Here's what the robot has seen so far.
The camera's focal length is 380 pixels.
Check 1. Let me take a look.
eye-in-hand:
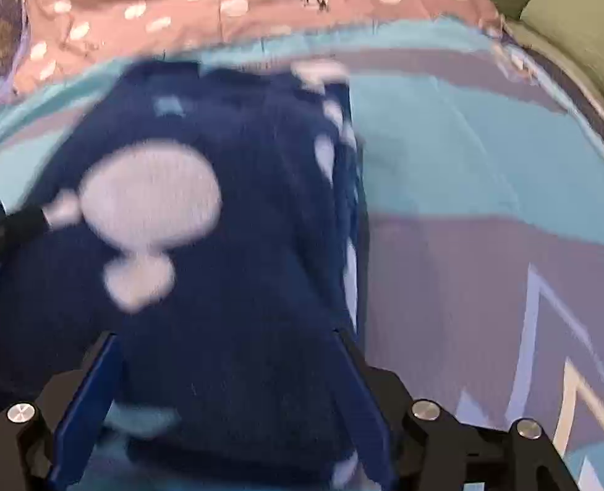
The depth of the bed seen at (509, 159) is 0.30 m.
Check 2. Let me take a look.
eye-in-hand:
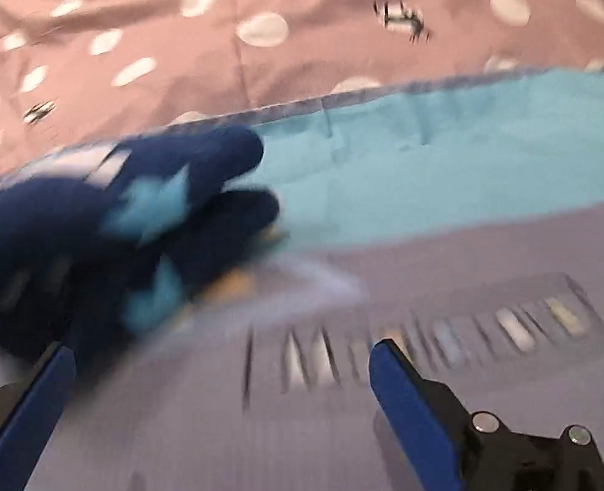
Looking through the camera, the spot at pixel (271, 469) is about 0.13 m away.
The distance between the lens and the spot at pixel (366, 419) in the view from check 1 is 0.08 m.
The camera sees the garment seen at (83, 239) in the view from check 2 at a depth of 0.16 m.
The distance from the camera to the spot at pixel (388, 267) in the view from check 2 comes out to 0.20 m.
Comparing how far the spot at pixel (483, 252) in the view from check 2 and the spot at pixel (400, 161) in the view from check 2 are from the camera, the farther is the spot at pixel (400, 161) in the view from check 2.
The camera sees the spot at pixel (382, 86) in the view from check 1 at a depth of 0.39 m.
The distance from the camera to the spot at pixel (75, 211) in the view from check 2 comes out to 0.16 m.
